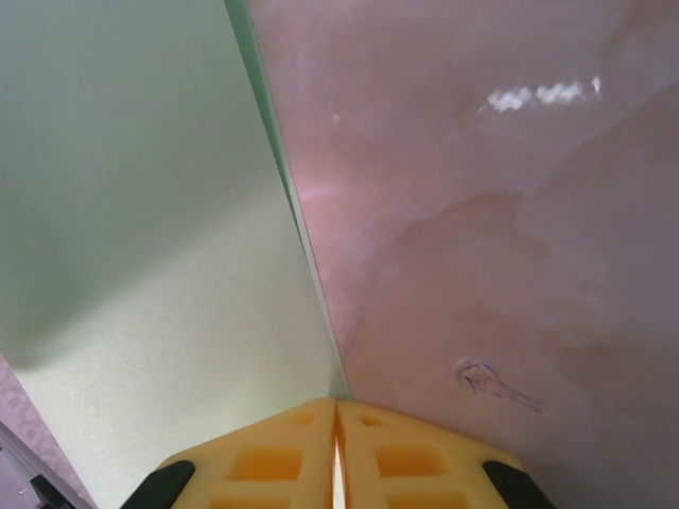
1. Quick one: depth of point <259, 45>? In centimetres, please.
approximately 6.6 centimetres
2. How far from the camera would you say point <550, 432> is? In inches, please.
approximately 2.4 inches
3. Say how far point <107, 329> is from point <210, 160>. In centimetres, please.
approximately 5.9 centimetres
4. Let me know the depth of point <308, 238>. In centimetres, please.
approximately 7.6 centimetres
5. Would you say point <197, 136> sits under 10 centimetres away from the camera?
yes
